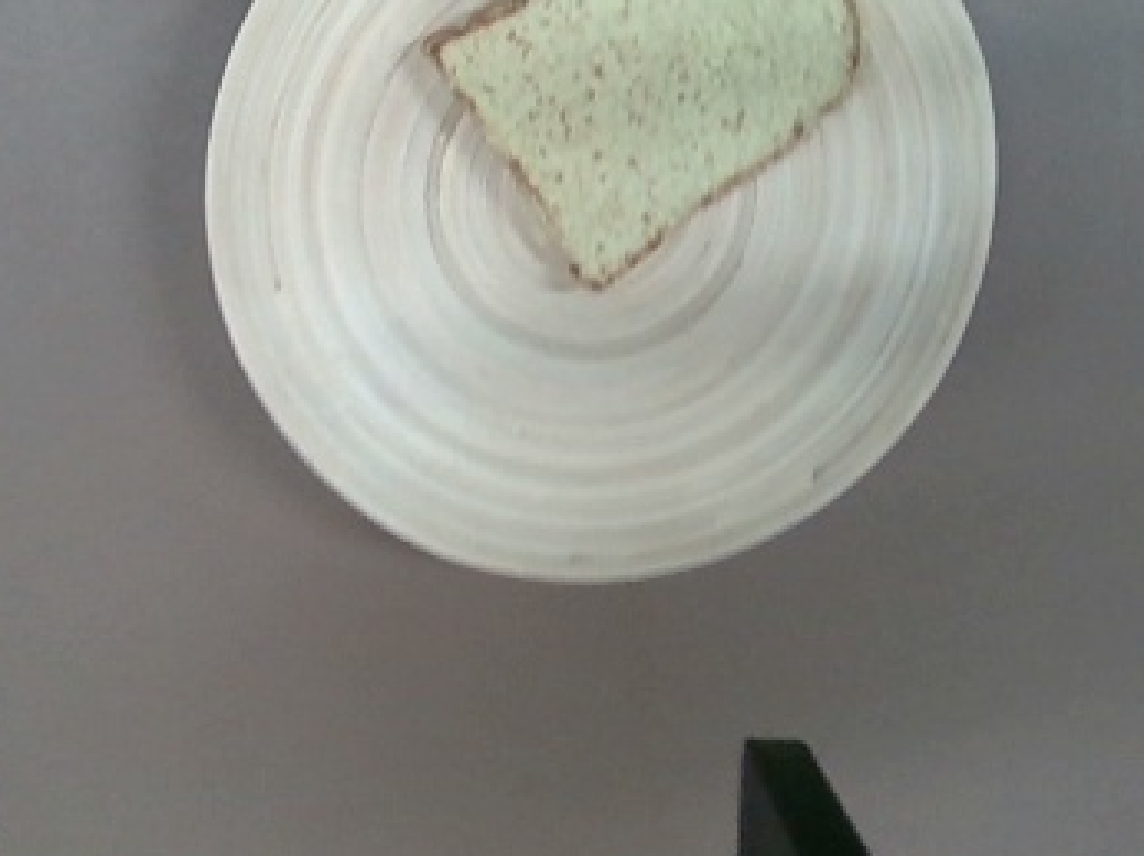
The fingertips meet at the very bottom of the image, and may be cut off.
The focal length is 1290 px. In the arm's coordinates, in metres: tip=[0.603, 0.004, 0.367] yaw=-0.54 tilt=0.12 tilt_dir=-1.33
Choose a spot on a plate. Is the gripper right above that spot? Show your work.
Plate: at (368, 351)
Where the gripper would land: (344, 340)
Offset right in the picture ≈ 0.009 m
Offset up in the picture ≈ -0.006 m
Picture right, in the arm's axes = (cos(yaw), sin(yaw)) = (cos(-0.54), sin(-0.54)) = (0.858, -0.514)
Picture up, in the arm's axes = (-sin(yaw), cos(yaw)) = (0.514, 0.858)
Move = offset right × picture right + offset up × picture up = 0.009 × (0.858, -0.514) + (-0.006) × (0.514, 0.858) = (0.005, -0.010) m
New position = tip + move = (0.603, 0.004) + (0.005, -0.010) = (0.608, -0.006) m
Distance to move = √(0.005² + (-0.010)²) = 0.011 m
Lined up (within 0.02 m)? 0.011 < 0.02, so yes
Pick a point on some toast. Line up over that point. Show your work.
Toast: at (649, 71)
Where the gripper would land: (344, 340)
Offset right in the picture ≈ 0.119 m
Offset up in the picture ≈ 0.101 m
Picture right, in the arm's axes = (cos(yaw), sin(yaw)) = (cos(-0.54), sin(-0.54)) = (0.858, -0.514)
Picture up, in the arm's axes = (-sin(yaw), cos(yaw)) = (0.514, 0.858)
Move = offset right × picture right + offset up × picture up = 0.119 × (0.858, -0.514) + 0.101 × (0.514, 0.858) = (0.154, 0.025) m
New position = tip + move = (0.603, 0.004) + (0.154, 0.025) = (0.757, 0.029) m
Distance to move = √(0.154² + 0.025²) = 0.156 m
Lined up already (within 0.02 m)? 0.156 ≥ 0.02, so no
